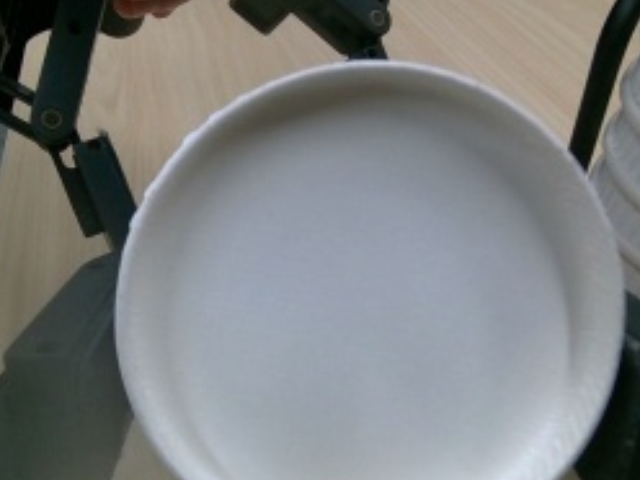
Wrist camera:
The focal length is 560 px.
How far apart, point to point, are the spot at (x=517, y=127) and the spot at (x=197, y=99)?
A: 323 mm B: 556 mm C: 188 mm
A
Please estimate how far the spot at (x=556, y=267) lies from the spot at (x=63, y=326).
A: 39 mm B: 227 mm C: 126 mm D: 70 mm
D
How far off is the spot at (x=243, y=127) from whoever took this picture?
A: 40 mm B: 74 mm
B
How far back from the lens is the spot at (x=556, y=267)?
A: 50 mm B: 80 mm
B
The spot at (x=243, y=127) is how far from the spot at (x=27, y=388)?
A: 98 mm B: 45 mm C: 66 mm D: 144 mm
B
